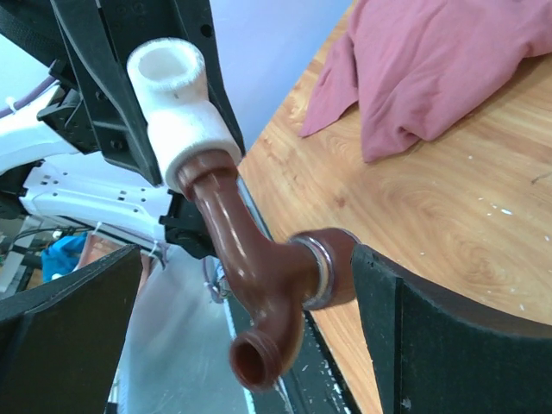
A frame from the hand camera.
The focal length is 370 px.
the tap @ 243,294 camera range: 13.5 cm
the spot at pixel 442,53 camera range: 40.4 cm
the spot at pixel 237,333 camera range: 52.8 cm
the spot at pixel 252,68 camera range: 75.0 cm
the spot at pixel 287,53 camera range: 74.9 cm
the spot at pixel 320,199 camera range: 51.3 cm
